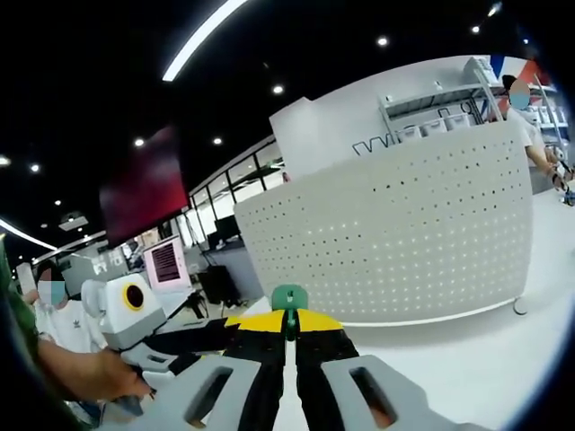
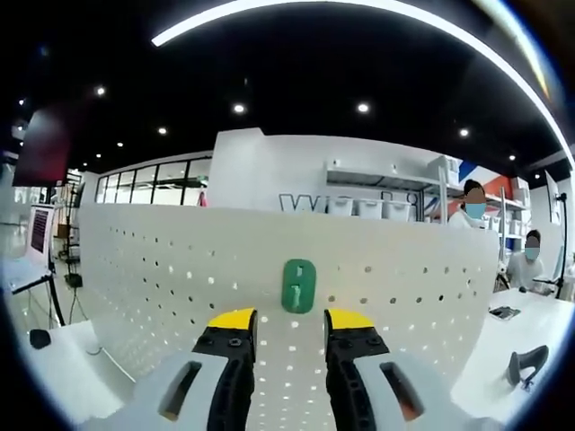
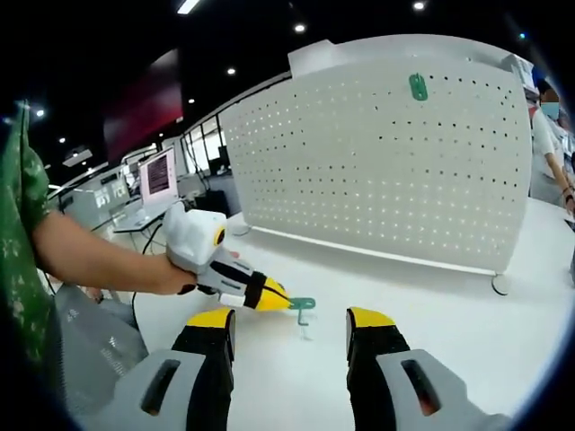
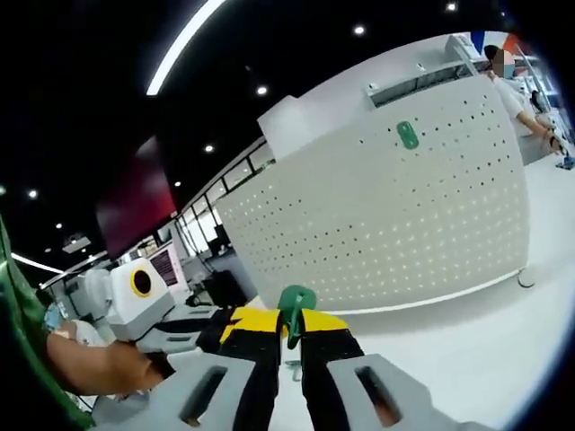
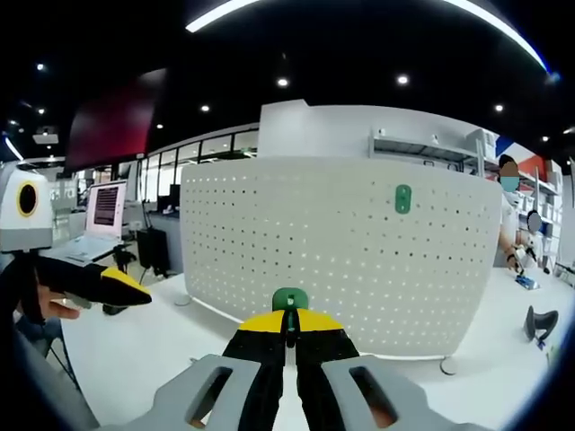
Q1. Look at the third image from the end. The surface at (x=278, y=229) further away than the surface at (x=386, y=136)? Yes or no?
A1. Yes

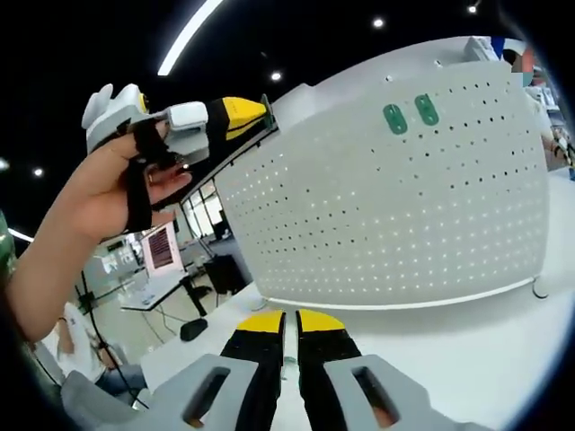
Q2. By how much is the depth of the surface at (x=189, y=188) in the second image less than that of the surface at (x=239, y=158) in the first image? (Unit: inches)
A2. 34.8

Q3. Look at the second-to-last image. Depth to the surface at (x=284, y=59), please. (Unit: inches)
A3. 74.6

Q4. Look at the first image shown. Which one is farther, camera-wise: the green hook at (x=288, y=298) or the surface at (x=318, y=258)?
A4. surface at (x=318, y=258)

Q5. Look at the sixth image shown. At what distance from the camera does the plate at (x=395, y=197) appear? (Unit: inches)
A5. 9.7

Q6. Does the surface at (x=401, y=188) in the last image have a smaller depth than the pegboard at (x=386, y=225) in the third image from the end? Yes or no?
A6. Yes

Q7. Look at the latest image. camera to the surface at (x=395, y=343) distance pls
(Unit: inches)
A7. 8.6

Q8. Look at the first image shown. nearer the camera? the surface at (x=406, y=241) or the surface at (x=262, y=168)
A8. surface at (x=406, y=241)

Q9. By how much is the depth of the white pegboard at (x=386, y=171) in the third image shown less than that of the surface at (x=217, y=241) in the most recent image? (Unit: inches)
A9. 96.9

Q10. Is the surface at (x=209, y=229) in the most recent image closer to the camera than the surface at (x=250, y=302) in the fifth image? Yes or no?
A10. No

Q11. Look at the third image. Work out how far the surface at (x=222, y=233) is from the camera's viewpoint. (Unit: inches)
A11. 9.0

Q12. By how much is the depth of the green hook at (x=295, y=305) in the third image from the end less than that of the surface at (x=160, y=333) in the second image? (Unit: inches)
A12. 1.9

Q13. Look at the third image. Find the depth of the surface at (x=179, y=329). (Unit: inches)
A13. 9.9

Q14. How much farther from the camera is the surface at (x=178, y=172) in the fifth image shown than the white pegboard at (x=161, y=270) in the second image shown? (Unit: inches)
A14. 169.2

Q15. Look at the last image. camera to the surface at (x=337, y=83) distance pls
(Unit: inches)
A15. 86.2

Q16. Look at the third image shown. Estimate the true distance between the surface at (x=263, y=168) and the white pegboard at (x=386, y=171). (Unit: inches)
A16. 11.6

